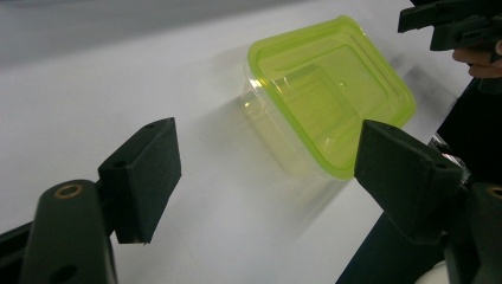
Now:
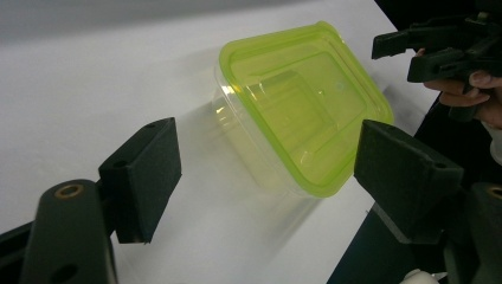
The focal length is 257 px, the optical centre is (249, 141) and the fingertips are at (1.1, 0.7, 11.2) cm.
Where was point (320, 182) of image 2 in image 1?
[343, 166]
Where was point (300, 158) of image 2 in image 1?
[324, 145]
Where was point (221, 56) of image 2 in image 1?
[250, 54]
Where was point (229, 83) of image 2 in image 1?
[257, 78]
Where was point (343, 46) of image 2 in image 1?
[364, 38]
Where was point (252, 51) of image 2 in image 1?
[278, 48]
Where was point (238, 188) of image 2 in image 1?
[265, 174]
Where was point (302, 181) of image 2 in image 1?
[326, 166]
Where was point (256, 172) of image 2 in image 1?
[282, 159]
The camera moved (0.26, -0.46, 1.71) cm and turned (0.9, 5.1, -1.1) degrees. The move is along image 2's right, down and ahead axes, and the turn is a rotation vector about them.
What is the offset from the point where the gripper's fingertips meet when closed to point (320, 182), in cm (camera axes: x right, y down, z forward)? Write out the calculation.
Match in image 1: (343, 166)
Lens distortion: small
With the camera's turn undone = (343, 166) rotated by (-0.9, -5.1, 1.1) degrees = (317, 171)
Disparity in y = 171 − 182 = -11 px
Pixels from centre = 171 − 141 = 30 px
Depth = (focal length × move down − pixels from centre × move ahead) / disparity = (257 × (-0.46) − 30 × 1.71) / (-11) = (-118.22 − 51.3) / (-11) = -169.52 / (-11) = 15.4 cm
Right of the camera = (x − centre x) × depth / focal length = (320 − 249) × 15.4 / 257 = 4.3 cm
Down from the camera = (y − centre y) × depth / focal length = (182 − 141) × 15.4 / 257 = 2.5 cm
From the fingertips = (right, down, depth) − fingertips = (4.3, 2.5, 15.4) − (1.1, 0.7, 11.2) = (3.2, 1.8, 4.2) cm
Between the fingers? no
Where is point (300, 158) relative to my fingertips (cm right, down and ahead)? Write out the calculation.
Match in image 1: (324, 145)
Lens distortion: small
With the camera's turn undone = (324, 145) rotated by (-0.9, -5.1, 1.1) degrees = (300, 150)
Disparity in y = 150 − 158 = -8 px, too small to triangulate
Estimated depth ≈ 15.6 cm
Right of the camera = (x − centre x) × depth / focal length = (300 − 249) × 15.6 / 257 = 3.1 cm
Down from the camera = (y − centre y) × depth / focal length = (158 − 141) × 15.6 / 257 = 1.0 cm
From the fingertips = (right, down, depth) − fingertips = (3.1, 1.0, 15.6) − (1.1, 0.7, 11.2) = (2.0, 0.3, 4.4) cm
Between the fingers? no
